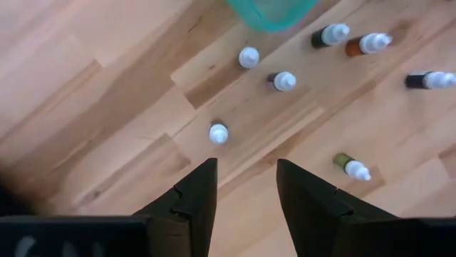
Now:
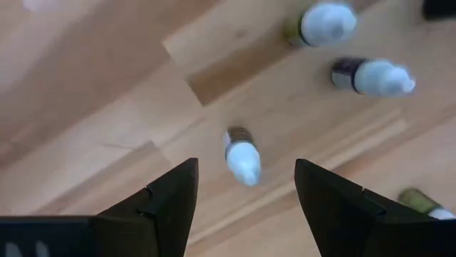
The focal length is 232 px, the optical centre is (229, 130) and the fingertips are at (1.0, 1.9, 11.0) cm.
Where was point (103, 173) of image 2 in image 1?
[139, 156]
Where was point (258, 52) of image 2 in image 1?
[223, 75]
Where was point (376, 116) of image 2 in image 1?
[301, 106]
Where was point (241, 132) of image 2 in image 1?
[218, 122]
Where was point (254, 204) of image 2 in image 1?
[233, 173]
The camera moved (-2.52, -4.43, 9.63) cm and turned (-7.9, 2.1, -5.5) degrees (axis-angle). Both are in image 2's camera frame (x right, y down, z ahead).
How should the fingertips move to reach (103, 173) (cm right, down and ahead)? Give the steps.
Match in image 1: (139, 156)
Lens distortion: small
Without the rotation = (139, 156) rotated by (7.9, -2.1, 5.5) degrees = (129, 115)
Disparity in y = 115 − 173 = -58 px
Pixels from centre = 115 − 130 = -15 px
Depth = (focal length × move down − pixels from centre × move ahead) ÷ disparity = (232 × (-4.43) − (-15) × 9.63) ÷ (-58) = (-1027.76 − (-144.45)) ÷ (-58) = -883.31 ÷ (-58) = 15.2 cm
Right of the camera = (x − centre x) × depth ÷ focal length = (103 − 229) × 15.2 ÷ 232 = -8.3 cm
Down from the camera = (y − centre y) × depth ÷ focal length = (173 − 130) × 15.2 ÷ 232 = 2.8 cm
Offset = (right, down, depth) − fingertips = (-8.3, 2.8, 15.2) − (1.0, 1.9, 11.0) = (-9.3, 0.9, 4.2) cm
Between the fingers? no
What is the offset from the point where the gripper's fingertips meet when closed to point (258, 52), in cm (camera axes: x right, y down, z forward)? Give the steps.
Match in image 1: (223, 75)
Lens distortion: small
Without the rotation = (223, 75) rotated by (7.9, -2.1, 5.5) degrees = (221, 39)
Disparity in x = 221 − 258 = -37 px
Pixels from centre = 221 − 229 = -8 px
Depth = (focal length × move right − pixels from centre × move ahead) ÷ disparity = (232 × (-2.52) − (-8) × 9.63) ÷ (-37) = (-584.64 − (-77.04)) ÷ (-37) = -507.6 ÷ (-37) = 13.7 cm
Right of the camera = (x − centre x) × depth ÷ focal length = (258 − 229) × 13.7 ÷ 232 = 1.7 cm
Down from the camera = (y − centre y) × depth ÷ focal length = (52 − 130) × 13.7 ÷ 232 = -4.6 cm
Offset = (right, down, depth) − fingertips = (1.7, -4.6, 13.7) − (1.0, 1.9, 11.0) = (0.7, -6.5, 2.7) cm
Between the fingers? no
